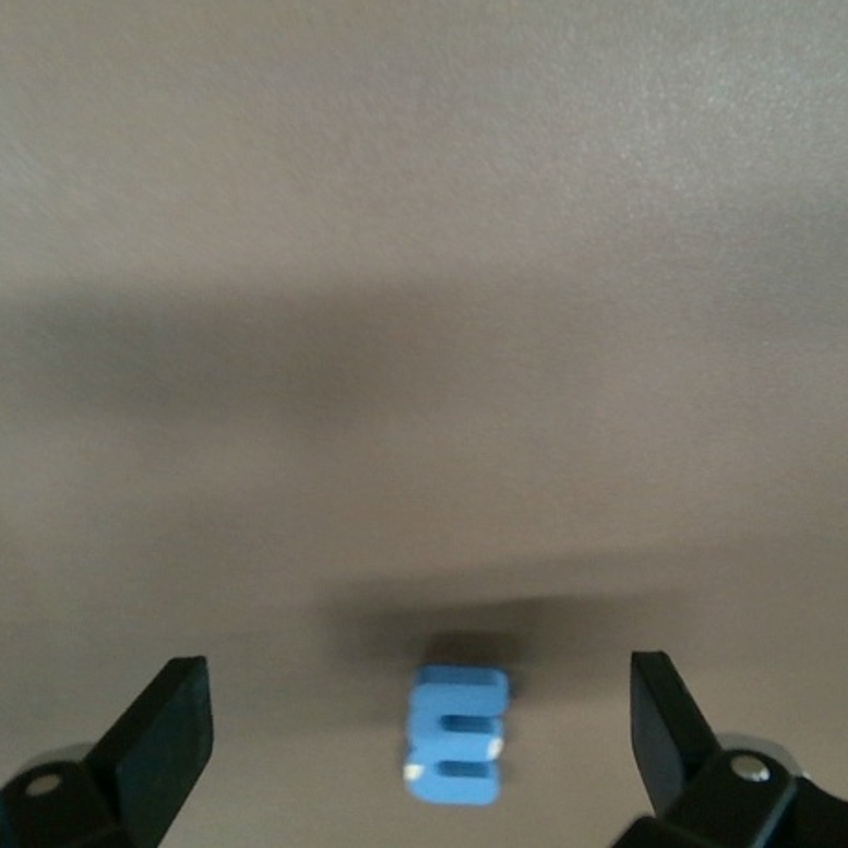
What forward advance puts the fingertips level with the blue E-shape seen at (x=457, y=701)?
1.0 centimetres.

